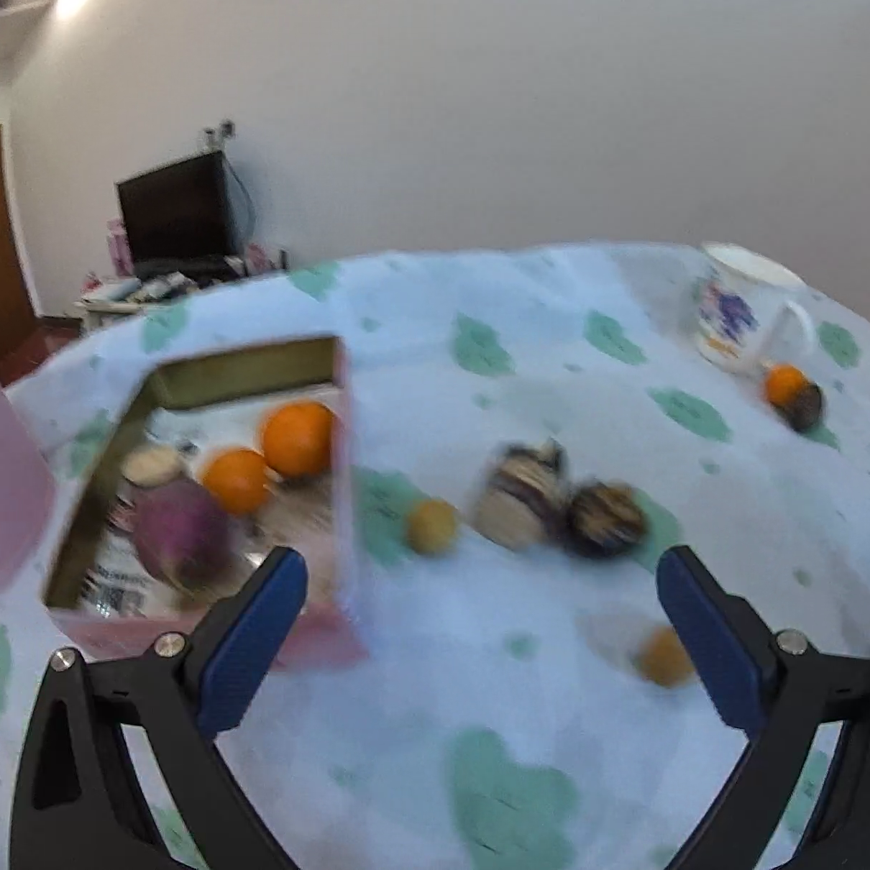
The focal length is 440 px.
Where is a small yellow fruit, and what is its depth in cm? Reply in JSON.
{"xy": [431, 527], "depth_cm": 19.2}
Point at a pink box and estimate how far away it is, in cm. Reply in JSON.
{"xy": [346, 482], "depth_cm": 17.6}
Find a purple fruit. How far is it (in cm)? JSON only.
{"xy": [182, 536], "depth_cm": 14.8}
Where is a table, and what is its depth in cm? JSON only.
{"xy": [566, 727], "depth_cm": 13.7}
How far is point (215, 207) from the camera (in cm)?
127.6
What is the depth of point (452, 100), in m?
1.050
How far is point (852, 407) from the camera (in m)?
0.308
